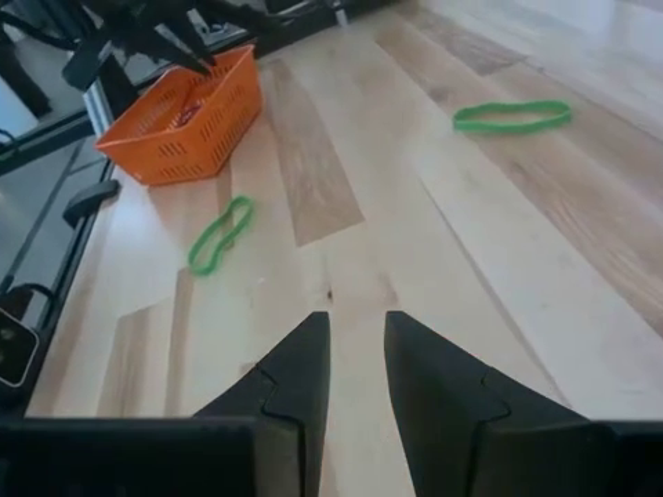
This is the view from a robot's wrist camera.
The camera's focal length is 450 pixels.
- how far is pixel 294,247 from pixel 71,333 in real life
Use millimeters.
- Estimated: 168 mm.
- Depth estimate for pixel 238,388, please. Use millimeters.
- Estimated at 67 mm.
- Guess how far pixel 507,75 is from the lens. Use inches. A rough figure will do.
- Roughly 14 in from the viewpoint.
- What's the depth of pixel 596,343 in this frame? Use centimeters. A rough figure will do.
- It's 18 cm away.
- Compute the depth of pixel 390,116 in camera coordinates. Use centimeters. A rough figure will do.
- Looks like 37 cm.
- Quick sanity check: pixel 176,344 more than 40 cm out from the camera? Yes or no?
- No
